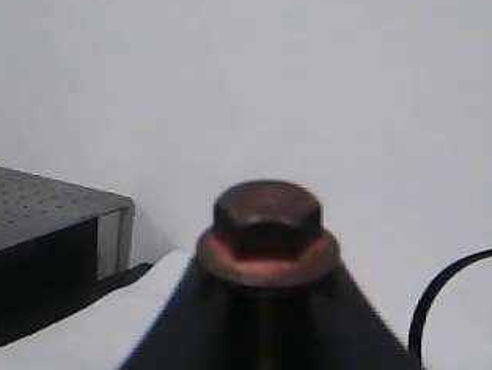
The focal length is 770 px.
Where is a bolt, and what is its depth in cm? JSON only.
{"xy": [264, 218], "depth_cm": 10.5}
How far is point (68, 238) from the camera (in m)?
0.768
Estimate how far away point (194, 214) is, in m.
0.846
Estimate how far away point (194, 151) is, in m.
0.839
